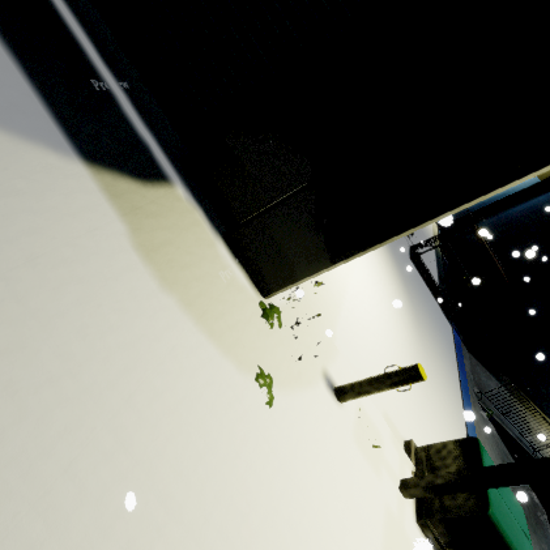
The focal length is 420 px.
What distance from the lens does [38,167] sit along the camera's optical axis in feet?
10.5

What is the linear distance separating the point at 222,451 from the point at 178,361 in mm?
854

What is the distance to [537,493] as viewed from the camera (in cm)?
1384

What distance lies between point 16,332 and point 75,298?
522 mm

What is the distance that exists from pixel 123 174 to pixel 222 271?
1.57 m

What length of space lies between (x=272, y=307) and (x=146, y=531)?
9.21 feet

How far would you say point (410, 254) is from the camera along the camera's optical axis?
48.7 feet

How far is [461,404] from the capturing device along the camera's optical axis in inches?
461

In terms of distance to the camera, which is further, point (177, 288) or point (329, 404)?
point (329, 404)

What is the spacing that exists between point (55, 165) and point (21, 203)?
0.58 meters

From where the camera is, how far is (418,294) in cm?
1324

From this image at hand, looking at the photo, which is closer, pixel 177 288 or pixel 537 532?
pixel 177 288

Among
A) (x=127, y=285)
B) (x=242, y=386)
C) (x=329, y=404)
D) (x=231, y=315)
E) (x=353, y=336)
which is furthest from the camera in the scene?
(x=353, y=336)

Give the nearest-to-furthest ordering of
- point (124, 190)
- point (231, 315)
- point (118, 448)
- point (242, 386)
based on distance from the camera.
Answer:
point (118, 448)
point (124, 190)
point (242, 386)
point (231, 315)

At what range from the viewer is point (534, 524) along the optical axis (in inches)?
482

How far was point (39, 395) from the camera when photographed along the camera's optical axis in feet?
8.45

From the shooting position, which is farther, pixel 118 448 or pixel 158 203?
pixel 158 203

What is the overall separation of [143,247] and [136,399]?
1401 millimetres

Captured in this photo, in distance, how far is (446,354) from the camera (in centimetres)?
1270

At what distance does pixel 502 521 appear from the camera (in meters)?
6.05

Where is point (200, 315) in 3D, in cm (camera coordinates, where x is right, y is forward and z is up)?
(-77, 420, -40)

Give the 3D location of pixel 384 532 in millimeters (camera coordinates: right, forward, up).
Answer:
(1261, 5497, -3044)

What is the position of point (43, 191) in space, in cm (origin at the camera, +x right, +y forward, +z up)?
(-188, 315, 68)
